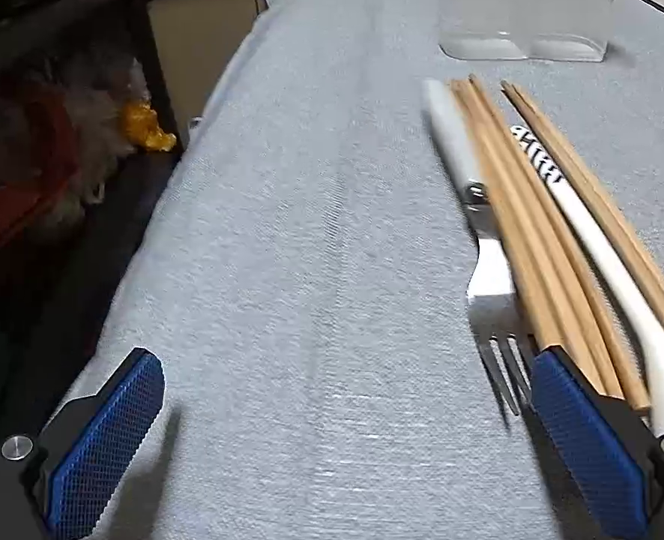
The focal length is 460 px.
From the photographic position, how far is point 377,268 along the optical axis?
167 mm

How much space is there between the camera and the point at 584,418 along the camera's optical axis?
82 mm

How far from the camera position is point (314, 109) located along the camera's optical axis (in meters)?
0.260

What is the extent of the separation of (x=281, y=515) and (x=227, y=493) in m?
0.016

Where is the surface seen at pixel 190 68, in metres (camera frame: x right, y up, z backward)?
(-0.283, 0.390, -0.817)

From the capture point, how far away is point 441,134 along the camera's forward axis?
0.708ft

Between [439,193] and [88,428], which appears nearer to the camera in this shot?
[88,428]

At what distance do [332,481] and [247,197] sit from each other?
13.1 cm

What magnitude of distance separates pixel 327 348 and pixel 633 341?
103 millimetres

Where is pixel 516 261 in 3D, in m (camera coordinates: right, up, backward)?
(0.066, 0.002, -0.157)

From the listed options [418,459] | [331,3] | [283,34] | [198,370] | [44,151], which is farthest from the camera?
[44,151]

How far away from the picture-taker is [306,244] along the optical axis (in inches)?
7.01

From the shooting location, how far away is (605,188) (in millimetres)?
189

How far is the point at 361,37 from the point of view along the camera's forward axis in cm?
35.3

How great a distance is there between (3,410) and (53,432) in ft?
1.814

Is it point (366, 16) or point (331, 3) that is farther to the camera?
point (331, 3)

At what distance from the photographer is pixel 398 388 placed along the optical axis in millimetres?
132
